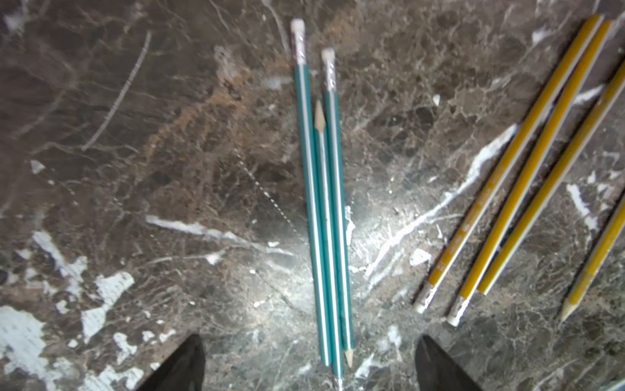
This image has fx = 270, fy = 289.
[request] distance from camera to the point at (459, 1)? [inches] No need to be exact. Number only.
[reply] 6
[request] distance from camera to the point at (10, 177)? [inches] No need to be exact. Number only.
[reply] 5
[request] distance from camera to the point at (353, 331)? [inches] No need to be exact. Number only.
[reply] 7
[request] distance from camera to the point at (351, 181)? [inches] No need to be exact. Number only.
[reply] 6
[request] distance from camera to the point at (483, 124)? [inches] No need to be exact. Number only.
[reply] 6
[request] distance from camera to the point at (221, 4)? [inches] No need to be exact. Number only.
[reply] 5
